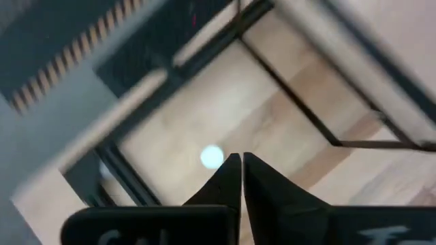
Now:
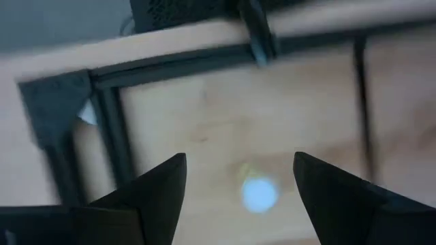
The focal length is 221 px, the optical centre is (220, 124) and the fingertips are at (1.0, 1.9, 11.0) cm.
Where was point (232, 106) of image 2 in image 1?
[185, 119]
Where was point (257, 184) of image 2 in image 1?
[207, 151]
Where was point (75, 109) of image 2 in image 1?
[96, 171]
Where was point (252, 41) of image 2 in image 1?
[170, 75]
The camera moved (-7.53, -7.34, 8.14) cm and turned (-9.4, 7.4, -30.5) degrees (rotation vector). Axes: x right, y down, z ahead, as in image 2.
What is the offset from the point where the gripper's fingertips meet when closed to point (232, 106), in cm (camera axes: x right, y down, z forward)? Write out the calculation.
In image 1: (185, 119)
Lens distortion: small
Corrected for the turn = (185, 119) rotated by (9.4, -7.4, 30.5) degrees = (173, 57)
Shift in x = 173 - 232 = -59 px
Pixels from centre = 173 - 220 = -47 px
Depth = (focal length * move right - pixels from centre * move ahead) / shift = (221 * (-7.53) - (-47) * 8.14) / (-59) = (-1664.13 - (-382.58)) / (-59) = -1281.55 / (-59) = 21.7 cm
Right of the camera = (x - centre x) * depth / focal length = (232 - 220) * 21.7 / 221 = 1.2 cm
Down from the camera = (y - centre y) * depth / focal length = (106 - 124) * 21.7 / 221 = -1.8 cm
From the fingertips = (right, down, depth) - fingertips = (1.2, -1.8, 21.7) - (1.0, 1.9, 11.0) = (0.2, -3.7, 10.7) cm
Between the fingers? no
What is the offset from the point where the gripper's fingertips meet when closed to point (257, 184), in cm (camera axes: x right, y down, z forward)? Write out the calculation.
In image 1: (207, 151)
Lens distortion: small
Corrected for the turn = (207, 151) rotated by (9.4, -7.4, 30.5) degrees = (177, 98)
Shift in y = 98 - 184 = -86 px
Pixels from centre = 98 - 124 = -26 px
Depth = (focal length * move down - pixels from centre * move ahead) / shift = (221 * (-7.34) - (-26) * 8.14) / (-86) = (-1622.14 - (-211.64)) / (-86) = -1410.5 / (-86) = 16.4 cm
Right of the camera = (x - centre x) * depth / focal length = (257 - 220) * 16.4 / 221 = 2.7 cm
Down from the camera = (y - centre y) * depth / focal length = (184 - 124) * 16.4 / 221 = 4.5 cm
From the fingertips = (right, down, depth) - fingertips = (2.7, 4.5, 16.4) - (1.0, 1.9, 11.0) = (1.7, 2.6, 5.4) cm
Between the fingers? no
